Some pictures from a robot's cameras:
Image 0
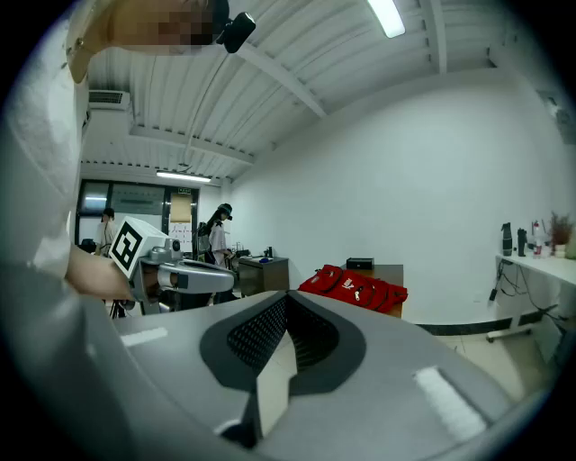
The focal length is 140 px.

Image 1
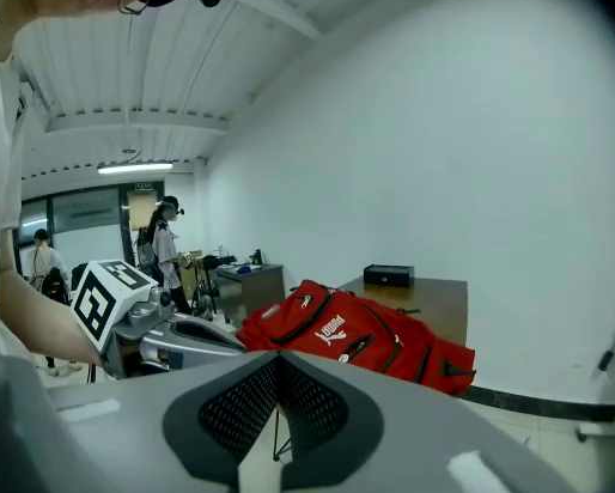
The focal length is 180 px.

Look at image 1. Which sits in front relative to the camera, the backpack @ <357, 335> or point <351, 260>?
the backpack @ <357, 335>
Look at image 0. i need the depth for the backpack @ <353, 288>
around 0.60 metres
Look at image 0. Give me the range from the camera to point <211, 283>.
around 0.16 metres
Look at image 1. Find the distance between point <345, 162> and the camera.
around 1.19 metres
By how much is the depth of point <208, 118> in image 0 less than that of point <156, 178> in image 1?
1.47 metres
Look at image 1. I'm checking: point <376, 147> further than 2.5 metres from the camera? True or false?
false
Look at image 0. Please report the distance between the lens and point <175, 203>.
around 3.28 metres
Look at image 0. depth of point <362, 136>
around 1.25 metres
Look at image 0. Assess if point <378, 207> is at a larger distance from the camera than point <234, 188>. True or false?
false
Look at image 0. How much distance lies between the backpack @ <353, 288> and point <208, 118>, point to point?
around 2.77 metres
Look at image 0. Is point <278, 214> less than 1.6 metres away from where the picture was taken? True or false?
false
